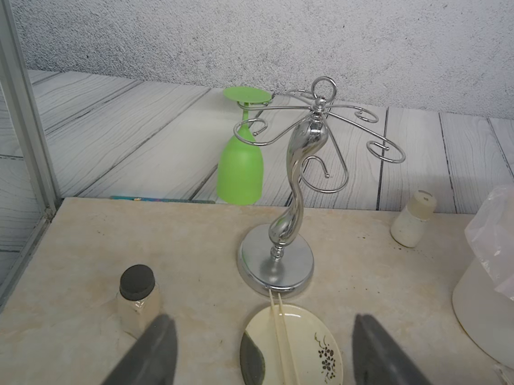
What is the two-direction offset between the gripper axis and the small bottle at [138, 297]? 5.9 inches left and 9.5 inches down.
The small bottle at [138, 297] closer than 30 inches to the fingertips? Yes.
